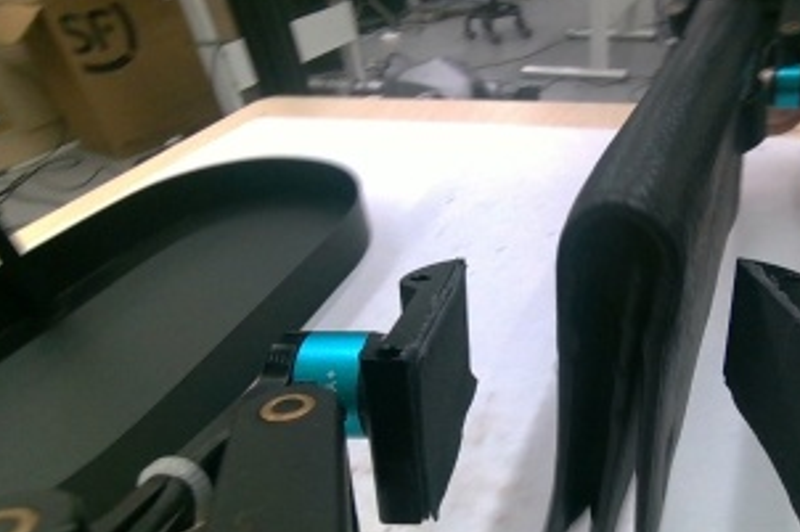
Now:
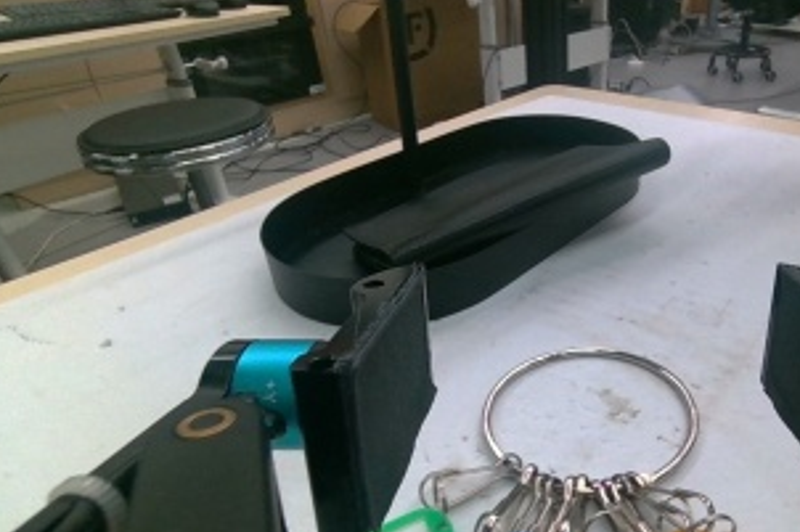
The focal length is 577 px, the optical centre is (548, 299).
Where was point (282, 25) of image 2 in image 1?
out of view
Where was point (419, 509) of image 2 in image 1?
out of view
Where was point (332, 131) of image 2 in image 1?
[24, 172]
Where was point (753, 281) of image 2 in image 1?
[520, 352]
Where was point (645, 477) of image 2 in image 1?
out of view
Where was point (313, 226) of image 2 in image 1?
out of view
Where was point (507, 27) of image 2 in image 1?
[224, 17]
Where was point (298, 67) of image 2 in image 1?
out of view
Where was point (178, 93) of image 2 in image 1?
out of view
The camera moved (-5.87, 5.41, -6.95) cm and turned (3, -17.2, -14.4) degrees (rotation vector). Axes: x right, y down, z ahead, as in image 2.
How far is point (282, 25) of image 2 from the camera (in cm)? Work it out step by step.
Match in image 1: out of view, so can't triangulate
Estimated depth: about 243.8 cm
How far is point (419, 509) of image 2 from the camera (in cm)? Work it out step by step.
Match in image 1: out of view, so can't triangulate
Estimated depth: about 20.6 cm
